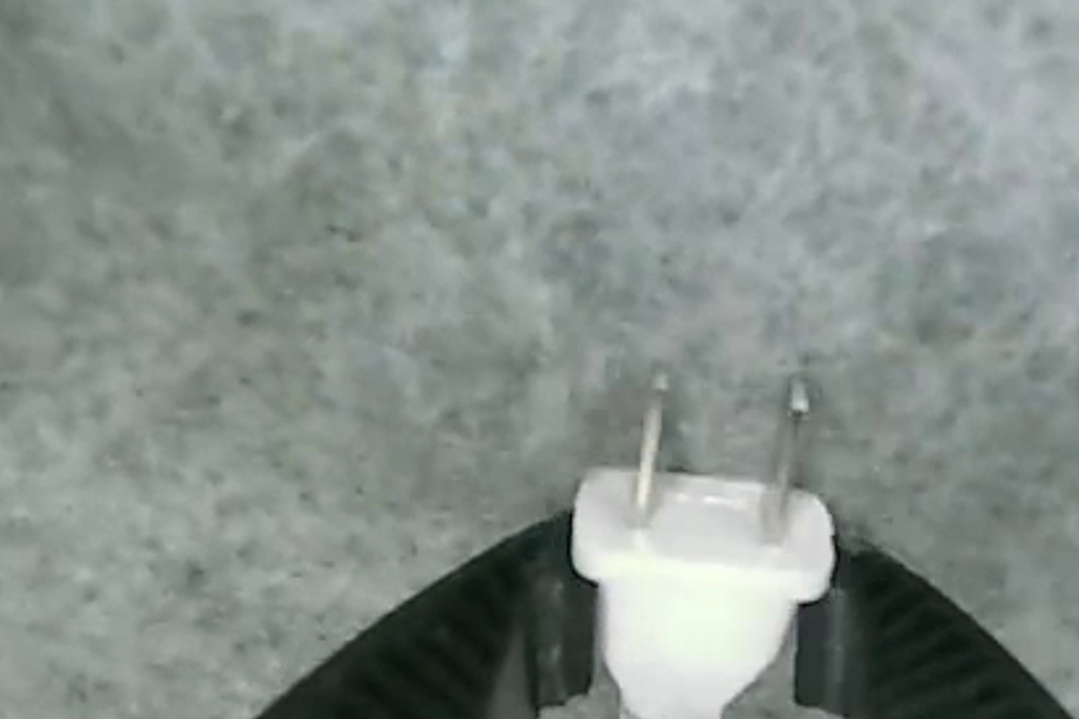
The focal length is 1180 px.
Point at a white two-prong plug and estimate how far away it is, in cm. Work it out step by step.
Pixel: (702, 562)
Edges: (598, 611), (831, 571)
Size in pixels = √((831 − 598)² + (611 − 571)²) = 236 px
Real size ≈ 2.2 cm
Distance = focal length × real size / size in pixels = 1180 × 2.2 / 236 = 11.0 cm
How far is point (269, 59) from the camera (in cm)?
10.7
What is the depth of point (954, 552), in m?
0.125
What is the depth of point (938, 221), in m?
0.110
